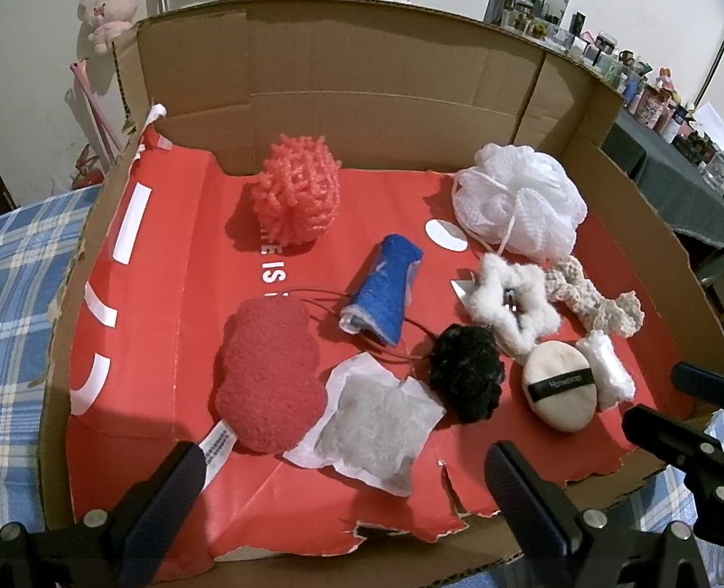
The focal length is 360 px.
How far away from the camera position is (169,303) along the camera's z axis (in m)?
0.15

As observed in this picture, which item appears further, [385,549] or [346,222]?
[346,222]

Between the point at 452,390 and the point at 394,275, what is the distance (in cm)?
6.6

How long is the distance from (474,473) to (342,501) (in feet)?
0.20

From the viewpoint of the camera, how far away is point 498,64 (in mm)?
210

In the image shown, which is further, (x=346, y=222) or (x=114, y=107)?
(x=114, y=107)

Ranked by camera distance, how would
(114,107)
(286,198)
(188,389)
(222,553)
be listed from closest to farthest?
1. (222,553)
2. (188,389)
3. (286,198)
4. (114,107)

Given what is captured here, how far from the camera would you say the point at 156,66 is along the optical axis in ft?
0.53

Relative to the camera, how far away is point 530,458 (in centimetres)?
14.9

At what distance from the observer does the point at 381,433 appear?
13.8cm

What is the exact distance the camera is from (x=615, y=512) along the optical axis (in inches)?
5.42

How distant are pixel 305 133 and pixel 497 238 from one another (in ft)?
0.50

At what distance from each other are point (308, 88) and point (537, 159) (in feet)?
0.52

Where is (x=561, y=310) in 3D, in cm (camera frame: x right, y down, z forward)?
(13.8, 0.7, 21.8)

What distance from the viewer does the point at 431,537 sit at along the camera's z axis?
0.344 feet

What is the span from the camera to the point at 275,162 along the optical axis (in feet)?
0.58

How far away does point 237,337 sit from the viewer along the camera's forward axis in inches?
5.50

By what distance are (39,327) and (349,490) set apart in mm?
208

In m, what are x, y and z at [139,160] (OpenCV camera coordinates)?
(-0.129, -0.085, 0.171)

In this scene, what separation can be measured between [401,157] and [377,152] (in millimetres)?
21

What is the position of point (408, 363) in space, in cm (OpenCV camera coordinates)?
(2.3, 3.4, 17.3)

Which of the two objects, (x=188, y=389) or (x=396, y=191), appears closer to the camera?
(x=188, y=389)

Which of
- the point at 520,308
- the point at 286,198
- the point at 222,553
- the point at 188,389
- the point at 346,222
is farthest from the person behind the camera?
the point at 346,222
